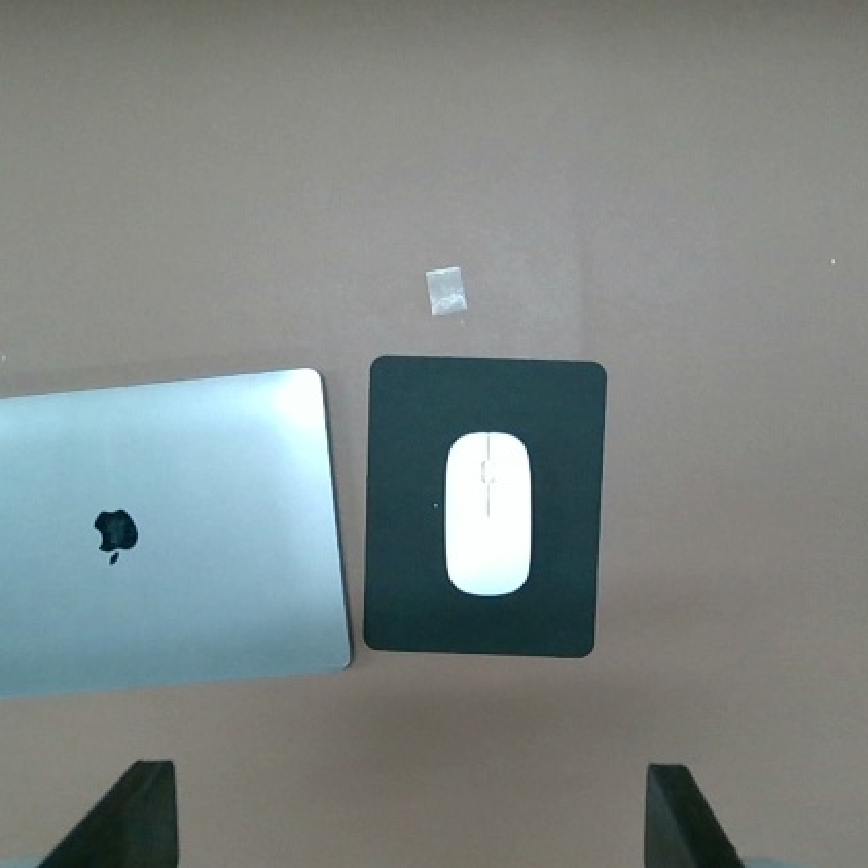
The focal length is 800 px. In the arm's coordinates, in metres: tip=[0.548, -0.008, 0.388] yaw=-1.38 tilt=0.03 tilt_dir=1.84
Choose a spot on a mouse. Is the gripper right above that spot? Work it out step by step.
Mouse: pixel (486, 492)
Where the gripper would land: (468, 520)
Gap right in the picture ≈ 0.013 m
Gap up in the picture ≈ 0.019 m
Picture right, in the arm's axes = (cos(yaw), sin(yaw)) = (cos(-1.38), sin(-1.38)) = (0.190, -0.982)
Picture up, in the arm's axes = (-sin(yaw), cos(yaw)) = (0.982, 0.190)
Move = gap right * picture right + gap up * picture up = 0.013 * (0.190, -0.982) + 0.019 * (0.982, 0.190) = (0.021, -0.009) m
Goal = tip + move = (0.548, -0.008) + (0.021, -0.009) = (0.569, -0.017) m
Length of the move = sqrt(0.021^2 + (-0.009)^2) = 0.023 m
Lined up (within 0.02 m)? 0.023 >= 0.02, so no
